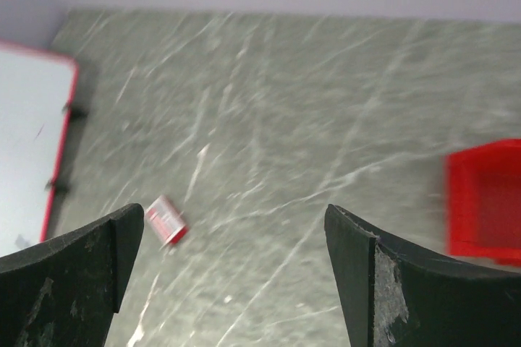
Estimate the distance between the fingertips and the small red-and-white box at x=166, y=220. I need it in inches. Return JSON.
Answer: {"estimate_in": 13.9}
